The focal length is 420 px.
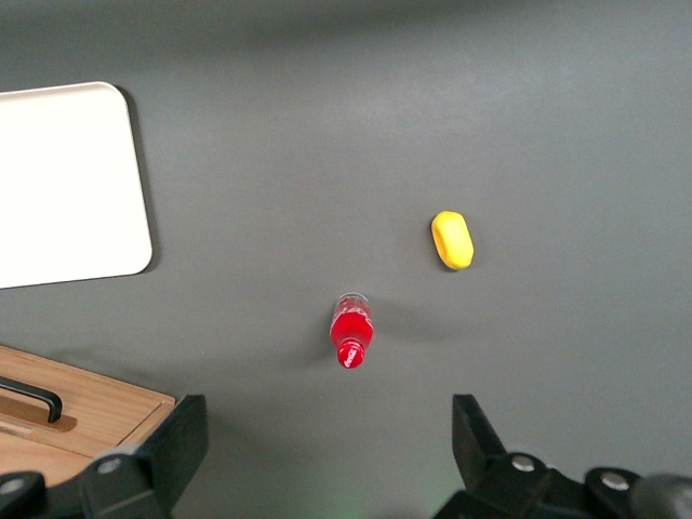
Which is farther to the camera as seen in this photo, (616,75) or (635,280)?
(635,280)

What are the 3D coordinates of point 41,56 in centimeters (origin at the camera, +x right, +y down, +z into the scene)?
(-42.4, -27.9, 56.6)

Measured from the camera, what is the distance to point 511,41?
1.881 ft

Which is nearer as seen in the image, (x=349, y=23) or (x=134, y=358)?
(x=349, y=23)

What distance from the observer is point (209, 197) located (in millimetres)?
594

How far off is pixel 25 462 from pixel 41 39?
0.542 meters

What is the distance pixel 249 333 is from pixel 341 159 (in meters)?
0.289

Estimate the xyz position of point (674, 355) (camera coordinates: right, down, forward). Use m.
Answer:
(0.497, 0.146, 0.635)

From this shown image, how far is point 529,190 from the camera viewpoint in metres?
0.600

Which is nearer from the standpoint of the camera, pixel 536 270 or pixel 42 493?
pixel 42 493

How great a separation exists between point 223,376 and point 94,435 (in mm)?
175

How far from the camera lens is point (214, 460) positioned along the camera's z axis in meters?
0.645

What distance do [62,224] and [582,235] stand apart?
756 mm

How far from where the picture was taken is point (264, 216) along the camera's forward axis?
0.599 meters

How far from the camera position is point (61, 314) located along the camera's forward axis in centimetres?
61.2

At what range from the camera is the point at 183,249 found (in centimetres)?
60.3

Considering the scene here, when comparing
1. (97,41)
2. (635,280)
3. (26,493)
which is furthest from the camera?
(635,280)

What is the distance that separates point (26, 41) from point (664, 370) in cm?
104.1

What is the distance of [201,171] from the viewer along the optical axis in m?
0.590

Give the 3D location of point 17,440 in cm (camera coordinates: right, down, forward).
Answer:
(-38.6, 20.9, 47.9)

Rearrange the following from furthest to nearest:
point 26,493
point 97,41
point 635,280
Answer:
1. point 635,280
2. point 97,41
3. point 26,493

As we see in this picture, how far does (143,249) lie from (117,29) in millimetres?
302

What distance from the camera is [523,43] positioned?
1.884 feet
